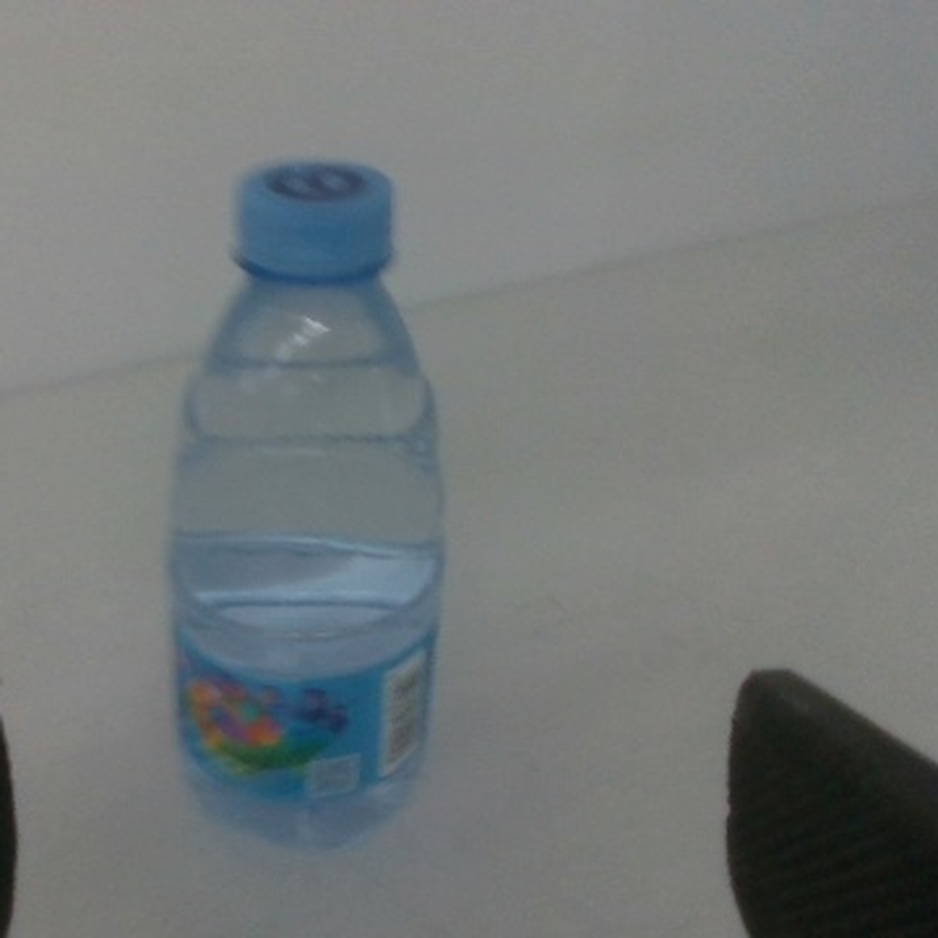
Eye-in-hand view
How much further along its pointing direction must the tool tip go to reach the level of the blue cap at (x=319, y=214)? 0.113 meters along the approach axis.
